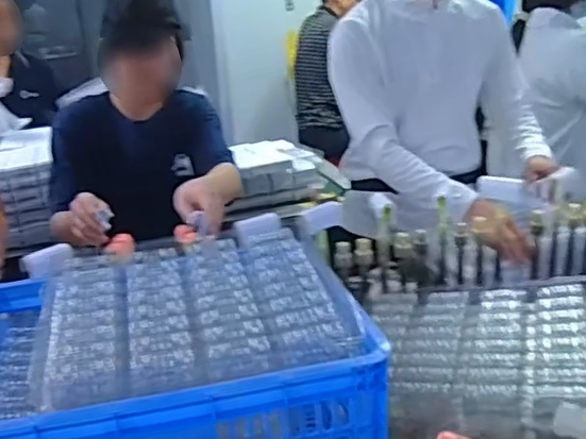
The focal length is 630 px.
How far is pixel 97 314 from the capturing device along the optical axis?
2.392 feet

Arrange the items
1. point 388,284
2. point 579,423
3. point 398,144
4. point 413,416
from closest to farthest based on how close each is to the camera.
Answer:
point 579,423 → point 413,416 → point 388,284 → point 398,144

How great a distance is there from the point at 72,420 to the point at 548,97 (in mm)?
1665

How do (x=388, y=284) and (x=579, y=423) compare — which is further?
(x=388, y=284)

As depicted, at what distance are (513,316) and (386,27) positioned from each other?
0.785m

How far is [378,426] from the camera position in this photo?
0.688 metres

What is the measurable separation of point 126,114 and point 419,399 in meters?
1.022

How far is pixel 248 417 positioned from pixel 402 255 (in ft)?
2.089

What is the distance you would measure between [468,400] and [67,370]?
20.72 inches

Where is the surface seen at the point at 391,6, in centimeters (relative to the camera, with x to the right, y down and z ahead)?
(22.4, -48.6, 150.0)

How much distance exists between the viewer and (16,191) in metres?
1.852

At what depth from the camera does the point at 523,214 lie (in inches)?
49.96

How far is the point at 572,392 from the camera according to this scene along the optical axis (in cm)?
79.1

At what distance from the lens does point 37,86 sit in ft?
8.473

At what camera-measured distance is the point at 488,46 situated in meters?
1.582

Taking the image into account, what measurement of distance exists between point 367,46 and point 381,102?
0.429 ft

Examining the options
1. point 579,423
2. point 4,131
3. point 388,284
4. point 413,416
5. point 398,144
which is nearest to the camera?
point 579,423

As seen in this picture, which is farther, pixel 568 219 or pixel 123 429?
pixel 568 219

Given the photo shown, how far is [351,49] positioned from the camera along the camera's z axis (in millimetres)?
1492

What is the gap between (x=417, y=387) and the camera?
872 millimetres

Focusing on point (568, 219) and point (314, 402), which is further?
point (568, 219)

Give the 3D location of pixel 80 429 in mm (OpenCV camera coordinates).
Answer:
(-210, 208, 595)

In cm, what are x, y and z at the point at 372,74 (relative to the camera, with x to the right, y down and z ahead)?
(18.1, -33.1, 149.1)
